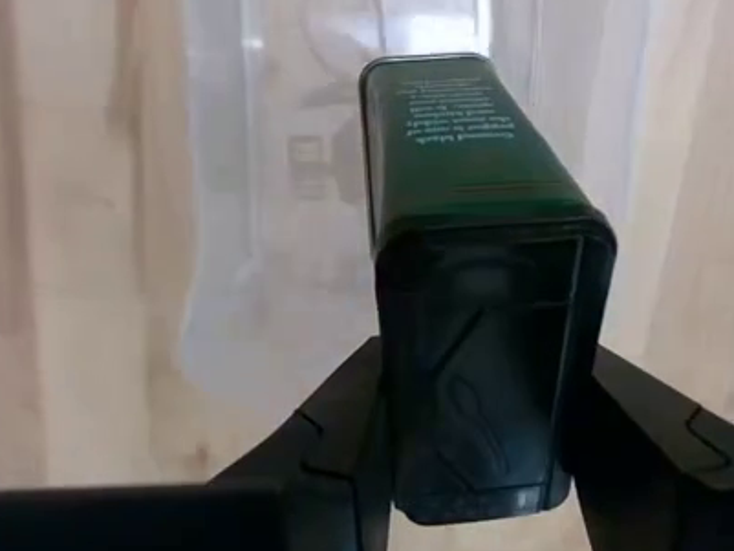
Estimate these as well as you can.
The camera is separated from the point at x=599, y=299 by 7.6 cm.
The depth of the point at x=374, y=11 is 23.4 cm.
From the lens, the point at x=226, y=22 is about 23.7 cm away.
